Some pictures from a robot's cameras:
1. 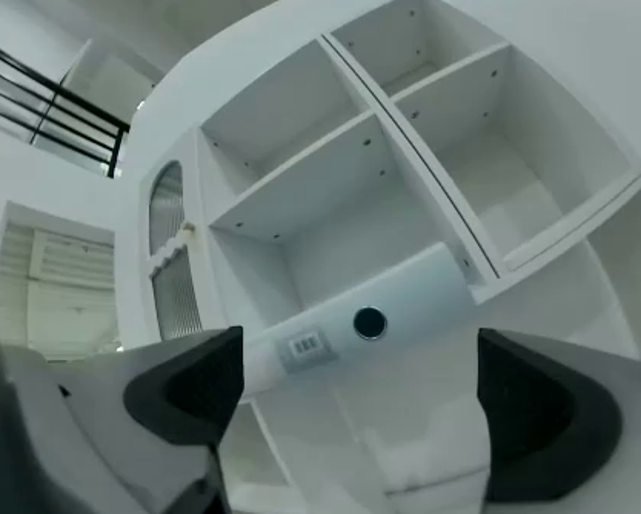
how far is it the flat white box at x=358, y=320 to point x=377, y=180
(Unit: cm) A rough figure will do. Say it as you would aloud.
forty-two centimetres
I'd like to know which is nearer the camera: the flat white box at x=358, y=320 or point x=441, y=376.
the flat white box at x=358, y=320
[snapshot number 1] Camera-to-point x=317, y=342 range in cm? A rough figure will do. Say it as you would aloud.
twenty-one centimetres
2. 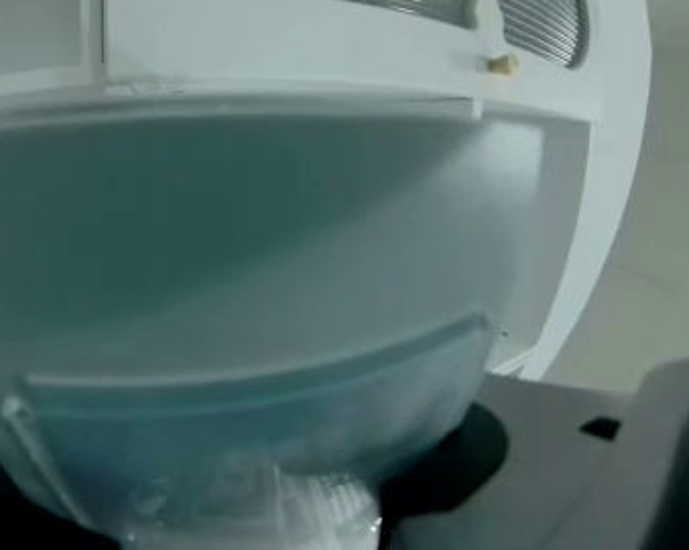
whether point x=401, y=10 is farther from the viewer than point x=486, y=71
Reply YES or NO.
NO
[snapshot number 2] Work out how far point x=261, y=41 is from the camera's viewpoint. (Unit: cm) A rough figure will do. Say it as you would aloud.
fifteen centimetres
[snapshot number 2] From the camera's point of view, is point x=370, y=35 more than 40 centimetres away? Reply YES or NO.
NO
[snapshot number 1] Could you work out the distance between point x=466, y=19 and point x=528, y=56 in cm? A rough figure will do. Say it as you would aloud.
eighteen centimetres
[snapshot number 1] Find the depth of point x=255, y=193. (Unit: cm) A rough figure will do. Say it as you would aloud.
forty-two centimetres
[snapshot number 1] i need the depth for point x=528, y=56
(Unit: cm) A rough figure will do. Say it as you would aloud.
twenty centimetres
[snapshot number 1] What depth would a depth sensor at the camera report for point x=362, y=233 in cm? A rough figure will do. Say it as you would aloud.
fifty-seven centimetres
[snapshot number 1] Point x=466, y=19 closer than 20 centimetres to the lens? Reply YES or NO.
NO
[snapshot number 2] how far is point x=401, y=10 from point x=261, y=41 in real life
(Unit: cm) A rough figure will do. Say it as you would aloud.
twelve centimetres
